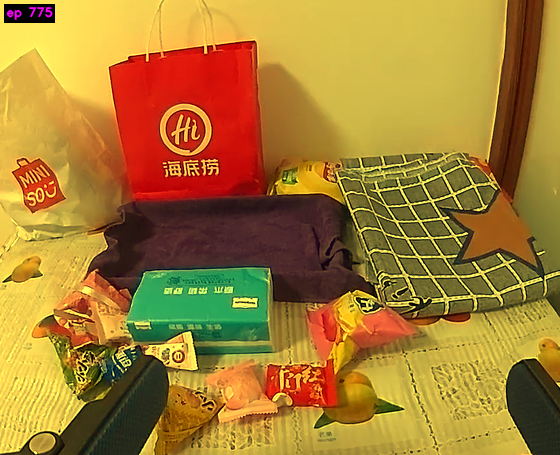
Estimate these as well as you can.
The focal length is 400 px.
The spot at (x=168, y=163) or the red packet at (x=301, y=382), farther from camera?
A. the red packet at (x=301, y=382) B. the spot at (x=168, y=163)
B
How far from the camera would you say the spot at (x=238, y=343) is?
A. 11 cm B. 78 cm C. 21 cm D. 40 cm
D
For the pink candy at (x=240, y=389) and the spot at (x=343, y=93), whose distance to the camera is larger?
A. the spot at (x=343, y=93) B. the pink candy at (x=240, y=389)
A
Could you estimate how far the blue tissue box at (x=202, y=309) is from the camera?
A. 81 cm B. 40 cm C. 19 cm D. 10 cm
B
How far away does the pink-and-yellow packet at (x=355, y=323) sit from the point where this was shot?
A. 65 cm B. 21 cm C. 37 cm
C
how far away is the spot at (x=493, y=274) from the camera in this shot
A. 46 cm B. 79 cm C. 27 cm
A
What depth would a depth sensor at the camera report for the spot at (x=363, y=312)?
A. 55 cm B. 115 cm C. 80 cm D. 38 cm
D
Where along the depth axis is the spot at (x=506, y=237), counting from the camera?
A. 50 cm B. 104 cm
A
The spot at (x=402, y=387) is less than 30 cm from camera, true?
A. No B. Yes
A
